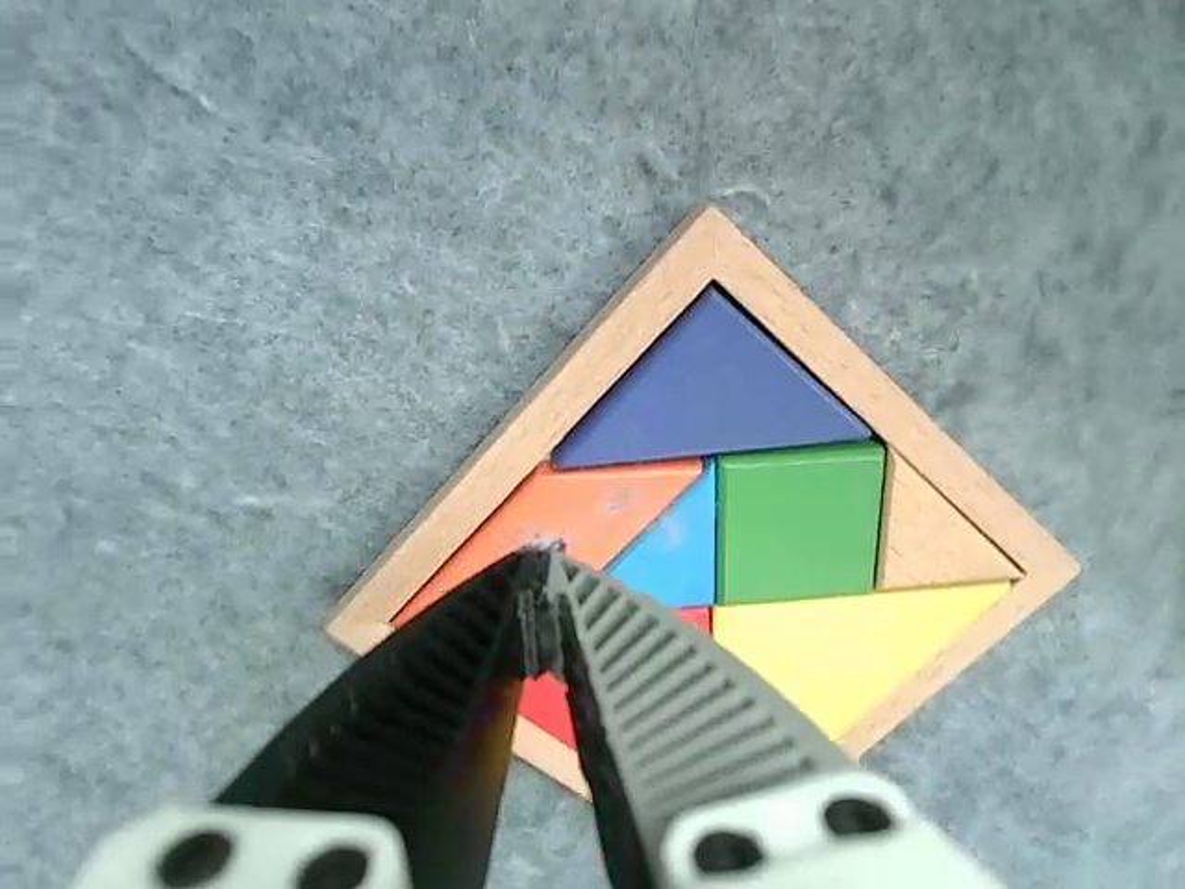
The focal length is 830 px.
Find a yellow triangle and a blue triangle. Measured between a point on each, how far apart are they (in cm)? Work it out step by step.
Yellow triangle: at (837, 656), depth ≈ 19.2 cm
Blue triangle: at (713, 388), depth ≈ 16.7 cm
Offset in the image plane ≈ 6.8 cm
Depth offset = 19.2 - 16.7 = 2.5 cm
Distance = sqrt(offset in the image plane^2 + depth offset^2) = sqrt(6.8^2 + 2.5^2) = 7.2 cm
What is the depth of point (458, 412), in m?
0.17
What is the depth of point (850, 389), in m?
0.17
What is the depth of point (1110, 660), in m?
0.21
